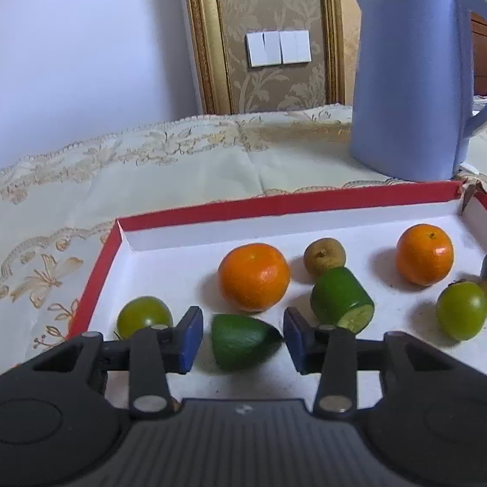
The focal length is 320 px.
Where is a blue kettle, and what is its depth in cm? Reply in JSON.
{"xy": [418, 79], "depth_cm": 25.4}
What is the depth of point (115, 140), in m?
0.512
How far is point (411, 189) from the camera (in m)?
0.243
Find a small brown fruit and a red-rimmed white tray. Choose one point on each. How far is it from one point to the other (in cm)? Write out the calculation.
Small brown fruit: pixel (324, 257), depth ≈ 20.0 cm
Red-rimmed white tray: pixel (296, 210), depth ≈ 24.9 cm
Gap in the image plane ≈ 3.6 cm
Depth gap = 24.9 - 20.0 = 4.9 cm
Distance = sqrt(gap in the image plane^2 + depth gap^2) = sqrt(3.6^2 + 4.9^2) = 6.1 cm
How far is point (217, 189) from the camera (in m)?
0.336
